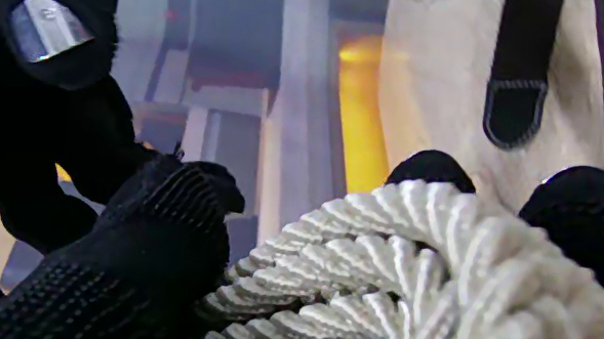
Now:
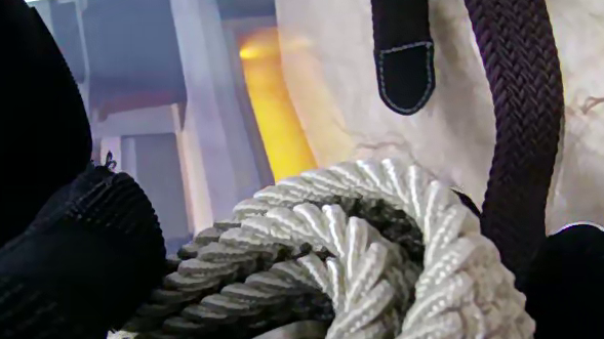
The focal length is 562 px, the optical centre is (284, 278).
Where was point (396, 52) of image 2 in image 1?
[510, 89]
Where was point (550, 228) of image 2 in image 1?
out of view
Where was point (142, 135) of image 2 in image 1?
[229, 112]
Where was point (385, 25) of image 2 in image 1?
[503, 59]
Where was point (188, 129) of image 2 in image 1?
[273, 117]
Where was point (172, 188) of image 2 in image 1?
[250, 172]
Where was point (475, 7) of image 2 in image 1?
out of view
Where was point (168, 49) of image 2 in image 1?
[272, 35]
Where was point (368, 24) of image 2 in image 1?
[482, 53]
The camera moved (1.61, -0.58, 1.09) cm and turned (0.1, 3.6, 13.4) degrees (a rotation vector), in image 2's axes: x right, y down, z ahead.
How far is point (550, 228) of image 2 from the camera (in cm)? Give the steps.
Match in image 1: out of view, so can't triangulate
Estimated depth ≈ 23.4 cm
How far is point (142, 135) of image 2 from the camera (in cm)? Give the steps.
Match in image 1: (229, 112)
Lens distortion: small
Corrected for the turn = (229, 112) rotated by (-0.1, -3.6, -13.4) degrees = (156, 133)
Disparity in x = 156 − 142 = 14 px
Pixels from centre = 156 − 284 = -128 px
Depth = (focal length × move right − pixels from centre × move ahead) ÷ disparity = (562 × 1.61 − (-128) × 1.09) ÷ 14 = (904.82 − (-139.52)) ÷ 14 = 1044.34 ÷ 14 = 74.6 cm
